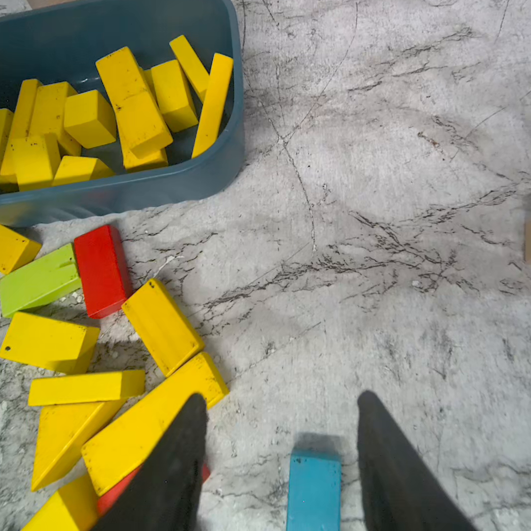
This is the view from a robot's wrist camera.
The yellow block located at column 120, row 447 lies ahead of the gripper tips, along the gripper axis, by 6.4 centimeters.
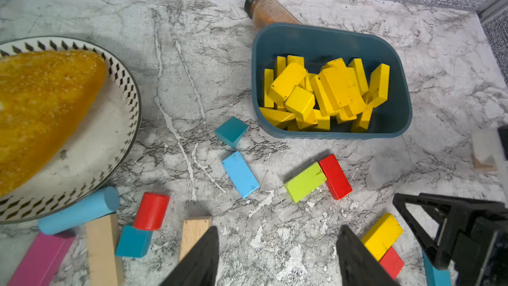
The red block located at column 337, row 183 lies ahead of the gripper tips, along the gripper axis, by 15.2 centimeters.
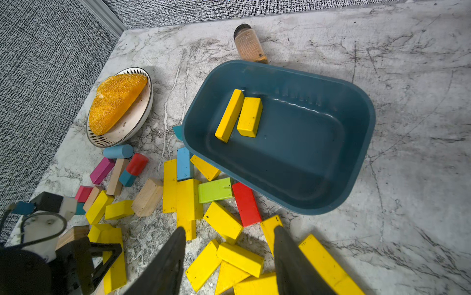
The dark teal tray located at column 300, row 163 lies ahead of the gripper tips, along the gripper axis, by 15.3 centimeters.
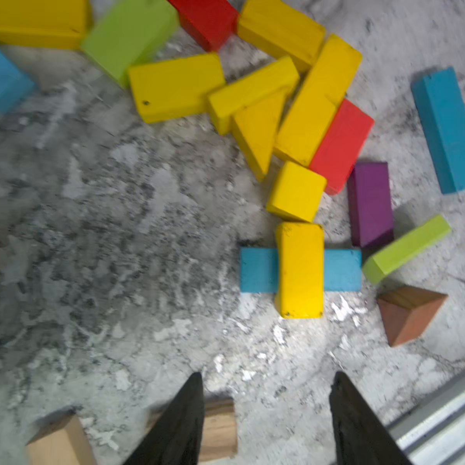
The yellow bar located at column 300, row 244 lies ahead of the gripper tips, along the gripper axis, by 8.3 centimeters.
